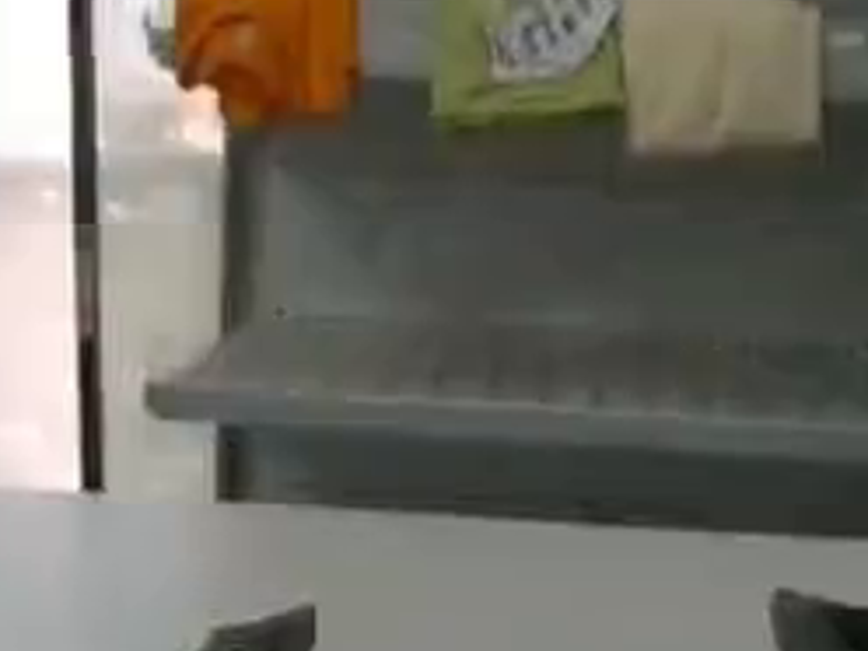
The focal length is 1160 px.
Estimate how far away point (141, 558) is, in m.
0.582
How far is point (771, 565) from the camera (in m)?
0.620
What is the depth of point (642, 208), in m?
1.519
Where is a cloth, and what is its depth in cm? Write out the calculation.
Position in the image: (726, 43)
Endpoints: (628, 73), (820, 73)
Apparent size = 820 - 628 = 192 px
Physical size ~ 18.8 cm
Depth = focal length * physical size / apparent size = 1160 * 18.8 / 192 = 113.6 cm
